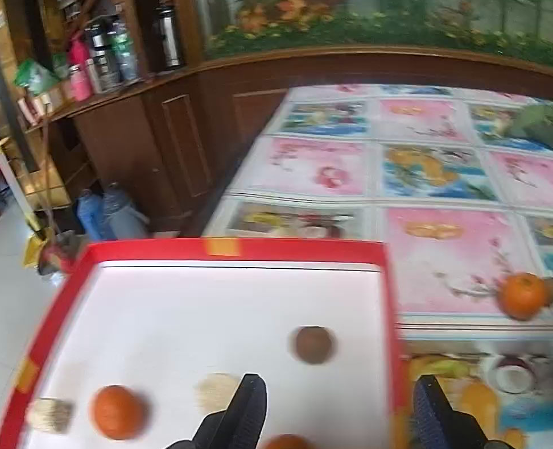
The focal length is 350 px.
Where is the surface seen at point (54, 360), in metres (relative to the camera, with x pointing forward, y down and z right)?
(0.226, 0.095, -0.184)

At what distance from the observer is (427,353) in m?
0.201

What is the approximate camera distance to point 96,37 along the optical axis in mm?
1376

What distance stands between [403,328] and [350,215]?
13.6 centimetres

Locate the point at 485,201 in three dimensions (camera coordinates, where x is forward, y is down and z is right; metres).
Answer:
(0.316, -0.032, 0.211)

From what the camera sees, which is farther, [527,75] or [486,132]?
[527,75]

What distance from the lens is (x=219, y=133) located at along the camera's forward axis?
1.513 m

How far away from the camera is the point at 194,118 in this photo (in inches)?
56.79

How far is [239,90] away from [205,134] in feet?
0.858

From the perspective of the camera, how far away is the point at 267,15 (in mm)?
1203

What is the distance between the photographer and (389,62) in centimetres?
114.4

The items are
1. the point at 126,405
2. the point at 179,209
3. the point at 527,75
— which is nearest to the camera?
the point at 126,405

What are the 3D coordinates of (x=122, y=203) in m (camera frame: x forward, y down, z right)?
(1.466, -0.119, -0.691)

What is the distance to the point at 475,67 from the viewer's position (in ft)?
3.448

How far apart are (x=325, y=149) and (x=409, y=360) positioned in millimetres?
306

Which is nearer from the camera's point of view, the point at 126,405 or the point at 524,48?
the point at 126,405

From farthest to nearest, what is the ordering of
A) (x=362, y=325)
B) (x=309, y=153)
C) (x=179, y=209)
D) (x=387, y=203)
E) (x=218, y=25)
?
1. (x=179, y=209)
2. (x=218, y=25)
3. (x=309, y=153)
4. (x=387, y=203)
5. (x=362, y=325)

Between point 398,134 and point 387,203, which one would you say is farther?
point 398,134

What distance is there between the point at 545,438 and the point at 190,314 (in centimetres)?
25.6

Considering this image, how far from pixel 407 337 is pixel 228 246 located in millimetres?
148

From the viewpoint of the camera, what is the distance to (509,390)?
164 millimetres

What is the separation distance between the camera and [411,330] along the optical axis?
21.8 centimetres

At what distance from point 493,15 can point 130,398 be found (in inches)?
59.96
